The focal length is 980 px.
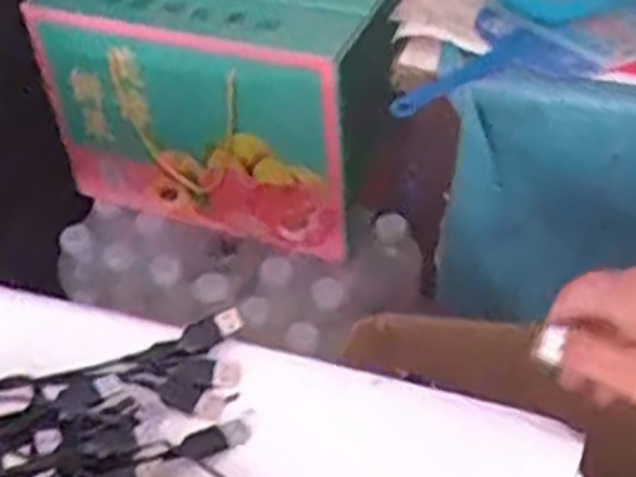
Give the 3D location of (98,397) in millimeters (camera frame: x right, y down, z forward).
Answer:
(-110, 80, 492)

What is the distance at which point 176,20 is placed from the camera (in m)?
0.854

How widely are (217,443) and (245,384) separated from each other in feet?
0.133

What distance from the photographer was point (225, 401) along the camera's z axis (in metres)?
0.507

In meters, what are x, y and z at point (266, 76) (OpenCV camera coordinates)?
(-0.043, -0.136, 0.828)

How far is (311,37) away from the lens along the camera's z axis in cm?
82.9

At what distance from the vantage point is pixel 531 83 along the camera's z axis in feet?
2.123

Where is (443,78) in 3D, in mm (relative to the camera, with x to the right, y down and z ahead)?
(84, -108, 663)

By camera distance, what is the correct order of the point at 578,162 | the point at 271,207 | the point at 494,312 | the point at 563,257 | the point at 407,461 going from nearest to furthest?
the point at 407,461
the point at 578,162
the point at 563,257
the point at 494,312
the point at 271,207

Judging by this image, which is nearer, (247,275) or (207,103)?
(207,103)

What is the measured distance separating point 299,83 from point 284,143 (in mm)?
74

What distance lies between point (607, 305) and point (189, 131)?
52.7cm

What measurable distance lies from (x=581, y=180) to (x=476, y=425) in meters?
0.240

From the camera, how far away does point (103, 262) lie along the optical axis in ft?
3.276

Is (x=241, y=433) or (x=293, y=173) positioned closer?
(x=241, y=433)

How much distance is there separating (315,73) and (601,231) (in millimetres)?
268

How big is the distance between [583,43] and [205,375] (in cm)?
33.6

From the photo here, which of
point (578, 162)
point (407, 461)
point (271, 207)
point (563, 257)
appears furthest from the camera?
point (271, 207)

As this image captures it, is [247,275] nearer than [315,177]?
No

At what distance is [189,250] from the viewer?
1027 millimetres

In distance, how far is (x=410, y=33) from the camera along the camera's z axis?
2.185ft

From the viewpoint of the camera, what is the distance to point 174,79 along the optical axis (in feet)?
2.893

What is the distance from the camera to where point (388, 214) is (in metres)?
0.992
